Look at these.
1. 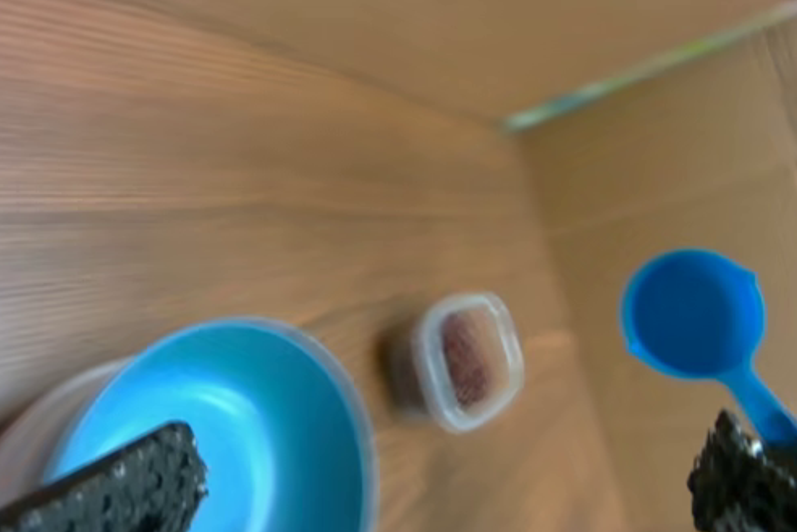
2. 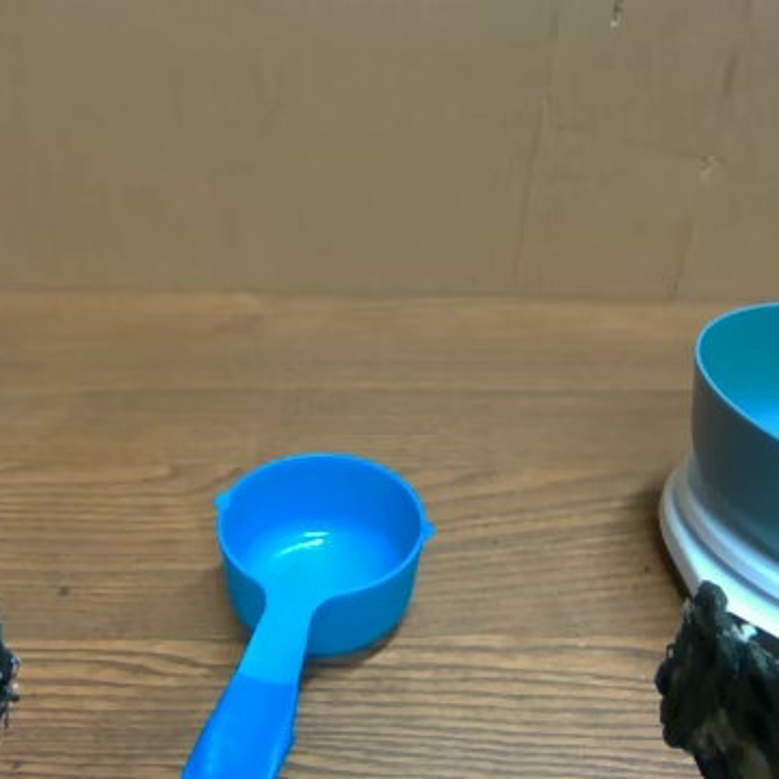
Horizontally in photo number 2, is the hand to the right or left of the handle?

right

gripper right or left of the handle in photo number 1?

left

